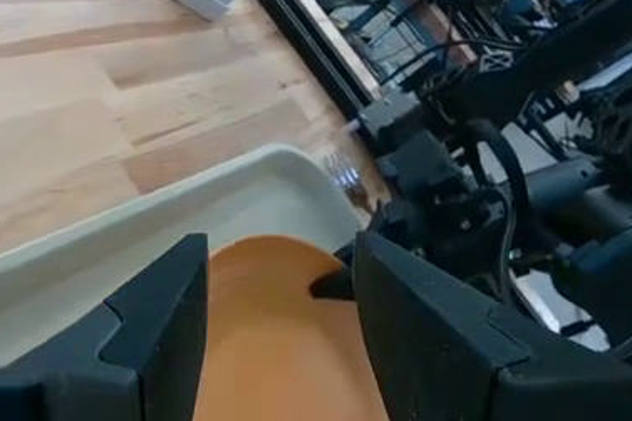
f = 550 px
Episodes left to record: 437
Which direction and how far sideways to align the fingertips with the tray at <203, 197>, in cm? Answer: 3.6 centimetres to the left
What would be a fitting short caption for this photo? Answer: Robot gripper over an orange dish
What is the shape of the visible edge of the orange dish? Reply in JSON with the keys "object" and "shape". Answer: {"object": "orange dish", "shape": "rounded"}
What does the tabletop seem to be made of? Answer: The tabletop seems to be made of wood.
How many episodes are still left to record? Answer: There are 437 episodes left to record.
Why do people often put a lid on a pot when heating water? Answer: A lid keeps the heat in, so the water boils faster.
